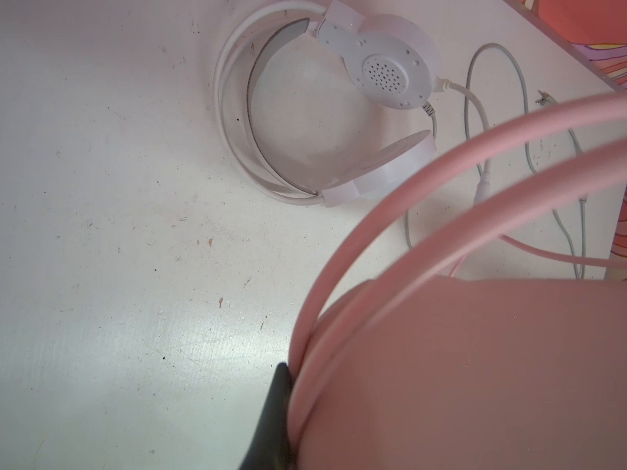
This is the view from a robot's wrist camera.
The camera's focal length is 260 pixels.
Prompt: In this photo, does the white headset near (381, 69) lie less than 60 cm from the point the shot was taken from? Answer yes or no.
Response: Yes.

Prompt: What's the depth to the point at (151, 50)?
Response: 23.5 cm.

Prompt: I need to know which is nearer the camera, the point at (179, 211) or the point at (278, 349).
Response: The point at (179, 211).

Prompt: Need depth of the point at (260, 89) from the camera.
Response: 27.9 cm.

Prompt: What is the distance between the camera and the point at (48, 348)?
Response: 22.8 cm.

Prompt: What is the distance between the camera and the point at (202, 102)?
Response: 25.7 cm.

